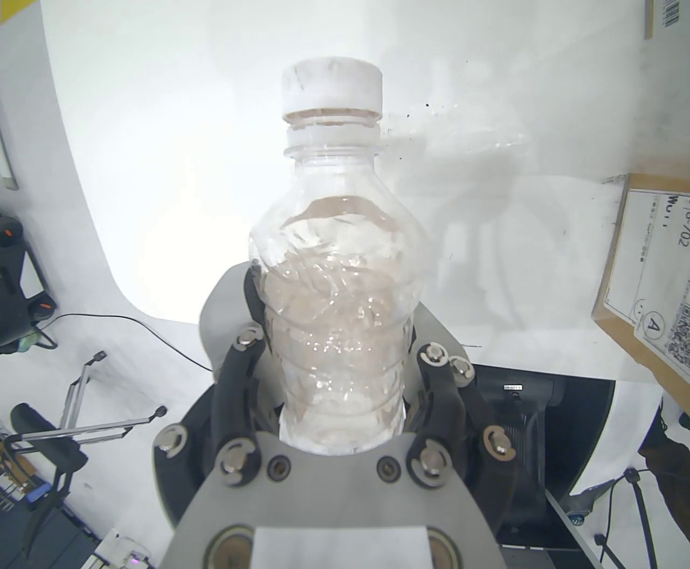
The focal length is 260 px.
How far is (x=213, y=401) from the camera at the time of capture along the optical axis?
0.078 metres

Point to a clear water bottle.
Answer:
(331, 254)

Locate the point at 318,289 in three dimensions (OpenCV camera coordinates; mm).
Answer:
(-6, 1, 89)

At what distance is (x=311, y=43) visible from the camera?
150 millimetres

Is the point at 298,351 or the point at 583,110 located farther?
the point at 583,110

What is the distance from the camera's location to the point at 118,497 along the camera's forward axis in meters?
2.289

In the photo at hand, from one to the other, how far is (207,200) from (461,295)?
0.718 feet

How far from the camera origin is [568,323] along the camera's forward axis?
0.603 ft

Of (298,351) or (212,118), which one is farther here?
(212,118)

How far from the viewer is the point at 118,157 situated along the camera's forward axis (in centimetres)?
21.4

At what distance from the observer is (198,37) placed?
0.528ft

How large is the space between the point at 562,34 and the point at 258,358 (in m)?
0.222

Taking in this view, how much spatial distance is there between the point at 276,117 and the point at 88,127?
0.184 meters

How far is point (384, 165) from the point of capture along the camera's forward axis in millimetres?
170

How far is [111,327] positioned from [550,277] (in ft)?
5.694

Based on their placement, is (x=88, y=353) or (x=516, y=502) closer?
(x=516, y=502)

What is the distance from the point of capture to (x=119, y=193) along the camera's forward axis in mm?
231

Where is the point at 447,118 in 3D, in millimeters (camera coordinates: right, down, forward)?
(67, -102, 150)
